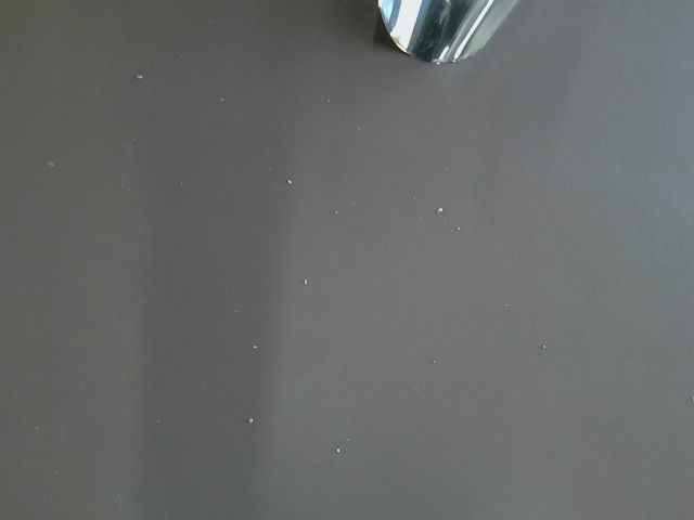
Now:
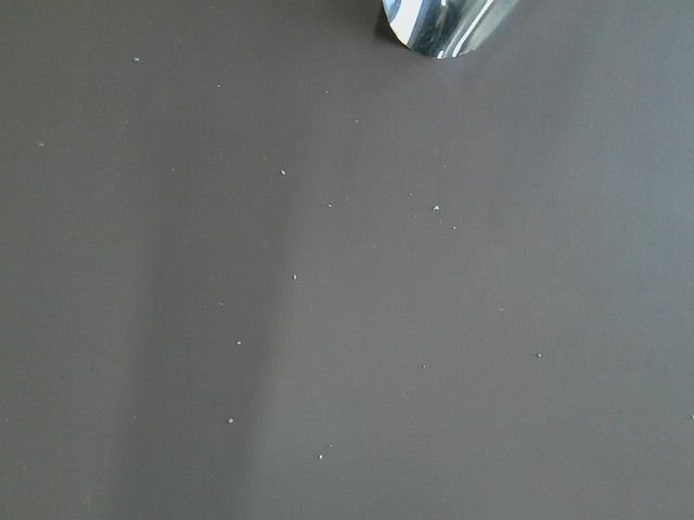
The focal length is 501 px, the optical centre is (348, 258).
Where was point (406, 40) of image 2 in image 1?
[405, 46]
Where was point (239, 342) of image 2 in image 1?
[255, 346]
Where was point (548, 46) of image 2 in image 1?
[545, 46]
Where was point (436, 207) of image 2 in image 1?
[440, 209]
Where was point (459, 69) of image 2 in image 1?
[458, 74]
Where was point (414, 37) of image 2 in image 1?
[413, 43]
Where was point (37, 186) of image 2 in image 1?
[50, 205]
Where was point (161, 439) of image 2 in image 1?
[184, 440]
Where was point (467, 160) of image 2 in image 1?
[469, 162]
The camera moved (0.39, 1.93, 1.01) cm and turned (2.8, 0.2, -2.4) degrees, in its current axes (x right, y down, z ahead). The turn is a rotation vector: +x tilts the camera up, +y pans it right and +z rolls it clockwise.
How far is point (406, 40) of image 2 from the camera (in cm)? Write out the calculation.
In image 1: (405, 46)
Lens distortion: small
Without the rotation = (405, 46) rotated by (-2.8, -0.2, 2.4) degrees = (410, 77)
Disparity in y = 77 - 40 = 37 px
Pixels from centre = 77 - 258 = -181 px
Depth = (focal length * move down - pixels from centre * move ahead) / disparity = (501 * 1.93 - (-181) * 1.01) / 37 = (966.93 - (-182.81)) / 37 = 1149.74 / 37 = 31.1 cm
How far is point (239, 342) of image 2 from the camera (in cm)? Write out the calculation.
In image 1: (255, 346)
Lens distortion: small
Without the rotation = (255, 346) rotated by (-2.8, -0.2, 2.4) degrees = (248, 367)
Disparity in y = 367 - 342 = 25 px
Pixels from centre = 367 - 258 = 109 px
Depth = (focal length * move down - pixels from centre * move ahead) / disparity = (501 * 1.93 - 109 * 1.01) / 25 = (966.93 - 110.09) / 25 = 856.84 / 25 = 34.3 cm
